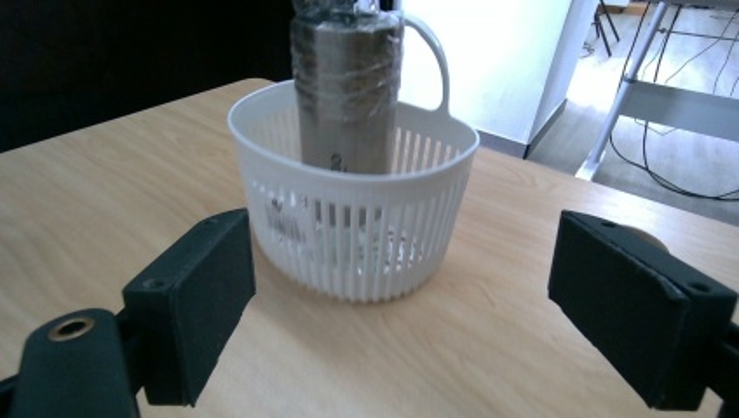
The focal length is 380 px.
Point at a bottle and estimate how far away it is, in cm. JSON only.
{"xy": [345, 91], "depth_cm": 18.8}
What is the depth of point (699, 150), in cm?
189.4
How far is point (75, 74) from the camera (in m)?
1.01
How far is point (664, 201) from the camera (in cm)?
152.1
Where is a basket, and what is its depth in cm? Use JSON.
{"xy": [354, 232], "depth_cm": 20.9}
